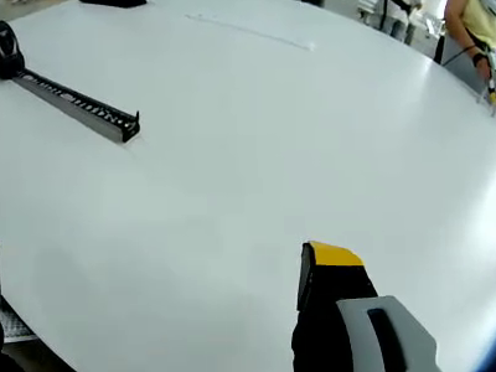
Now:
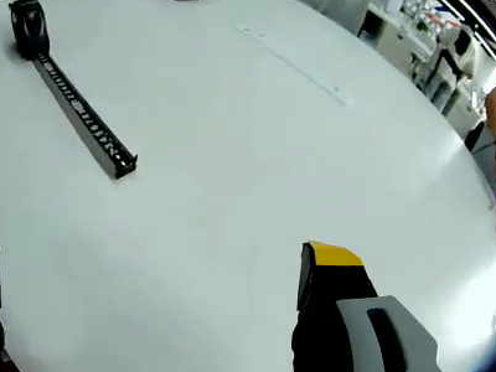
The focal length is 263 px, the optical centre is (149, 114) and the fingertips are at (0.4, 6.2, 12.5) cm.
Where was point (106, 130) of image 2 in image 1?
[101, 106]
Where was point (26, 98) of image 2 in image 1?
[10, 109]
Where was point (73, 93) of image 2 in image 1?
[60, 89]
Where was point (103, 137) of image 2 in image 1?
[100, 111]
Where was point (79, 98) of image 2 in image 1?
[67, 90]
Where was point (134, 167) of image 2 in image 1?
[138, 127]
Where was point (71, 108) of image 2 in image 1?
[61, 100]
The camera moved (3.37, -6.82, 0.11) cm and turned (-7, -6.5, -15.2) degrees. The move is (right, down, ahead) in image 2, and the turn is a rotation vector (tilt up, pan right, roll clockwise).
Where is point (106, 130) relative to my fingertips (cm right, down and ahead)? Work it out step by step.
Same point in image 1: (101, 106)
Lens distortion: small
With the camera's turn undone = (101, 106) rotated by (7, 6.5, 15.2) degrees = (139, 66)
Shift in y = 66 - 130 = -64 px
Pixels from centre = 66 - 114 = -48 px
Depth = (focal length · move down - pixels from centre · move ahead) / shift = (263 · (-6.82) - (-48) · 0.11) / (-64) = (-1793.66 - (-5.28)) / (-64) = -1788.38 / (-64) = 27.9 cm
Right of the camera ≈ -4.7 cm
Down from the camera ≈ 1.7 cm
Offset = (right, down, depth) - fingertips = (-4.7, 1.7, 27.9) - (0.4, 6.2, 12.5) = (-5.1, -4.5, 15.4) cm
Would closing now pinch that exact spot? no
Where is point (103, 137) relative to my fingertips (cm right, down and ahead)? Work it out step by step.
Same point in image 1: (100, 111)
Lens distortion: small
With the camera's turn undone = (100, 111) rotated by (7, 6.5, 15.2) degrees = (136, 70)
Shift in y = 70 - 137 = -67 px
Pixels from centre = 70 - 114 = -44 px
Depth = (focal length · move down - pixels from centre · move ahead) / shift = (263 · (-6.82) - (-44) · 0.11) / (-67) = (-1793.66 - (-4.84)) / (-67) = -1788.82 / (-67) = 26.7 cm
Right of the camera = (x - centre x) · depth / focal length = (103 - 149) · 26.7 / 263 = -4.7 cm
Down from the camera = (y - centre y) · depth / focal length = (137 - 114) · 26.7 / 263 = 2.3 cm
Offset = (right, down, depth) - fingertips = (-4.7, 2.3, 26.7) - (0.4, 6.2, 12.5) = (-5.1, -3.9, 14.2) cm
Would closing now pinch that exact spot? no
